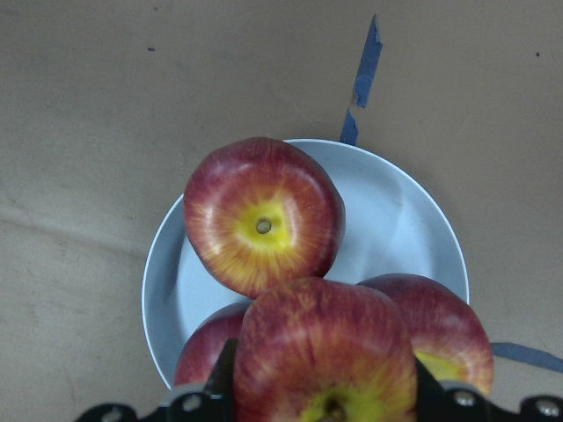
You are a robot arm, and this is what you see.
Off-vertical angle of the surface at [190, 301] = 87°
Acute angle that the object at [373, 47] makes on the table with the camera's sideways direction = 75°
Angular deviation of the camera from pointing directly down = 4°
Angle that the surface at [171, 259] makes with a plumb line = 45°
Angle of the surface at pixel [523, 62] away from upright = 90°
